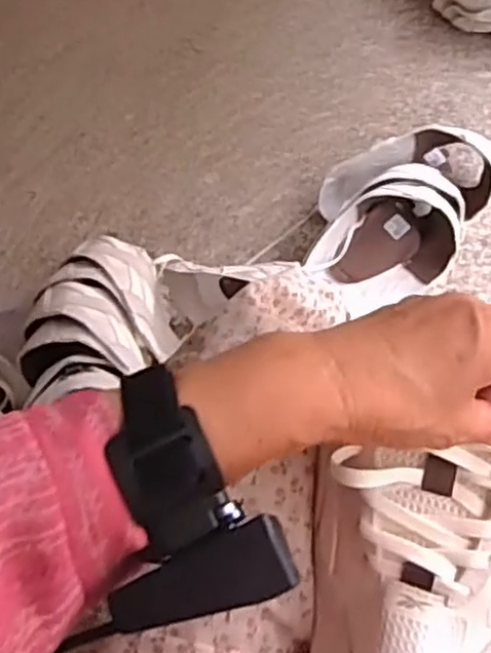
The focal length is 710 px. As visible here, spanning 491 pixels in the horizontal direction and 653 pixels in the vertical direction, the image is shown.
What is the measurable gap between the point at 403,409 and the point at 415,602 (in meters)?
0.117

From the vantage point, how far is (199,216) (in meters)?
1.039

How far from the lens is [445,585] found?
358 mm

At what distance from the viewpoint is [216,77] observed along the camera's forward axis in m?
1.169

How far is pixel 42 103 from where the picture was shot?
1.180 meters

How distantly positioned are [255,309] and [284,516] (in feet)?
0.420

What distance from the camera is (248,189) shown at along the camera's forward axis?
3.446 feet

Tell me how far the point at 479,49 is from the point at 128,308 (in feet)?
2.404

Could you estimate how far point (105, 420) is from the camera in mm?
274

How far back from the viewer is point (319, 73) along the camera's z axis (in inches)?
44.79

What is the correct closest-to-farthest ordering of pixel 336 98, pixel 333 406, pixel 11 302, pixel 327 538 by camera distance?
1. pixel 333 406
2. pixel 327 538
3. pixel 11 302
4. pixel 336 98

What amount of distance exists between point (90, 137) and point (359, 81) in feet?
1.456

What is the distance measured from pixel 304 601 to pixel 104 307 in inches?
19.57

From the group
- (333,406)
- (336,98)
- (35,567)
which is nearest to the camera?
(35,567)

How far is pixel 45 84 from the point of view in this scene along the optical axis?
1198mm

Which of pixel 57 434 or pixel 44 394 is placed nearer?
pixel 57 434

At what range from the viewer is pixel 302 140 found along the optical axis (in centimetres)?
108.3

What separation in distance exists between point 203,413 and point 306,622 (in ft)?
0.602

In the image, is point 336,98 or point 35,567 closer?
point 35,567

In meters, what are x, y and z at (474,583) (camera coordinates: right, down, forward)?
(0.111, 0.123, 0.358)

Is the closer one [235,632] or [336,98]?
[235,632]

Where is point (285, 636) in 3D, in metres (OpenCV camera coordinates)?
(0.022, 0.163, 0.400)

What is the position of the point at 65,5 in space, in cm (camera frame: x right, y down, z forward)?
(-34.2, -60.7, 130.2)
